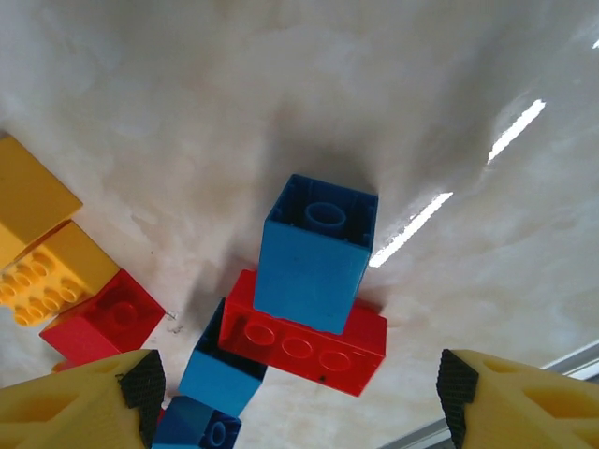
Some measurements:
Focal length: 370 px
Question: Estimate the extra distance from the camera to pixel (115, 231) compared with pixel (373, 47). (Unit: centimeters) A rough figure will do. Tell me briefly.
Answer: Roughly 6 centimetres.

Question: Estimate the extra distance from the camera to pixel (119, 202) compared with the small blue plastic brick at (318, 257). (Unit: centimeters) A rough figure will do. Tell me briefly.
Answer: Roughly 5 centimetres.

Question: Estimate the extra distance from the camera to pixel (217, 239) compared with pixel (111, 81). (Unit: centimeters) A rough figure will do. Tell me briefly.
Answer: Roughly 3 centimetres.

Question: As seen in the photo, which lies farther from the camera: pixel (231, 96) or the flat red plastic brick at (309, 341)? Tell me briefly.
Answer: Looks like the flat red plastic brick at (309, 341).

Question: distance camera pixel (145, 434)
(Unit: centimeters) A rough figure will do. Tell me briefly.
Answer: Roughly 8 centimetres.

